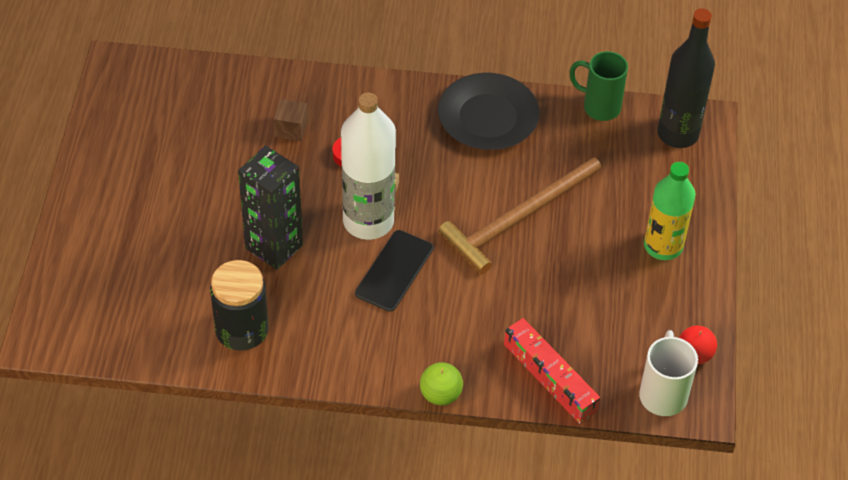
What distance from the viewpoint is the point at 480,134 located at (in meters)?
3.267

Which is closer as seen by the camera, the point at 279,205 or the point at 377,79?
the point at 279,205

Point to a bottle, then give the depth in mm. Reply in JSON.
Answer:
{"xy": [368, 170], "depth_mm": 2977}

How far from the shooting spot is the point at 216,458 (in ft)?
12.551

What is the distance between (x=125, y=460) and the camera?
12.526ft

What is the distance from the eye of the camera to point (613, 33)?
15.010ft

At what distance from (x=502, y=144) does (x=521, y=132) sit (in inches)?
1.80

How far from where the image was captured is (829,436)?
3.891m

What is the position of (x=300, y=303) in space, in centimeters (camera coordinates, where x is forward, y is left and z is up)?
(304.5, 20.5, -10.5)

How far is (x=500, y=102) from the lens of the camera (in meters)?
3.313

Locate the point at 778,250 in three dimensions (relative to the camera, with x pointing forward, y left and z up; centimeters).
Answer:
(418.3, -80.8, -2.4)

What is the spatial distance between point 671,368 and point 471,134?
23.34 inches

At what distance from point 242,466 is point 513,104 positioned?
1029mm

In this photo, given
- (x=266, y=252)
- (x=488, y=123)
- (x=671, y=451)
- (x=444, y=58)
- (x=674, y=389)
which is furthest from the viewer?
(x=444, y=58)

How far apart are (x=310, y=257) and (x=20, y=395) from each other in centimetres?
108.8

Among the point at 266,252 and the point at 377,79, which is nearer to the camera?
the point at 266,252

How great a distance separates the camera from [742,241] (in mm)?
4196

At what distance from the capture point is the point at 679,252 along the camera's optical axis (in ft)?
10.215
